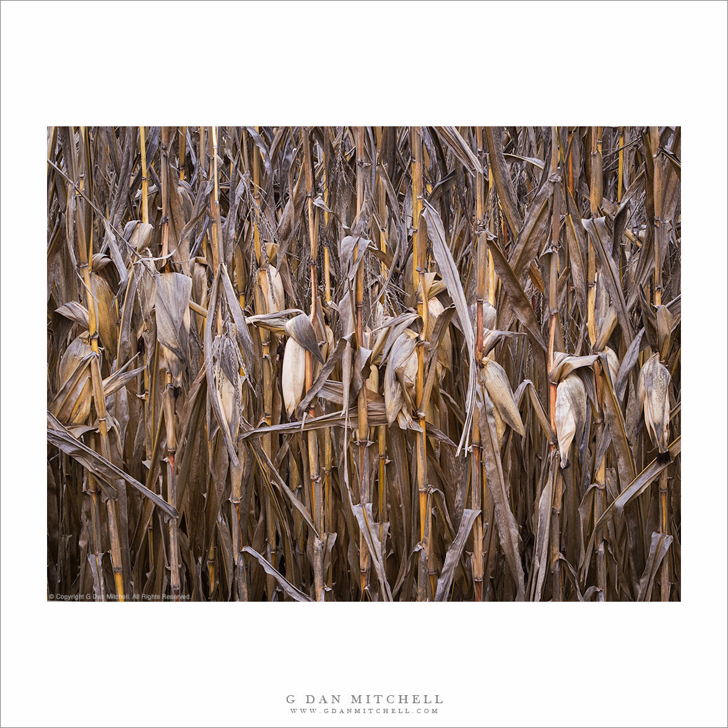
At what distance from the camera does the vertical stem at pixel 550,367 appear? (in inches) The vertical stem at pixel 550,367 sits about 63.0in away.
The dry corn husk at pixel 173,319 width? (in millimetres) Probably around 75mm.
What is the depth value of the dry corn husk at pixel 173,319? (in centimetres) Somewhere near 160.8cm.
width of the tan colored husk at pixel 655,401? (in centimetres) Close to 7.0cm.
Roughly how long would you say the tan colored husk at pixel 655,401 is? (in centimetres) Roughly 22.9cm at its longest.
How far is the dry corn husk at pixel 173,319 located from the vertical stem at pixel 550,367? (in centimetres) Around 88.6cm.
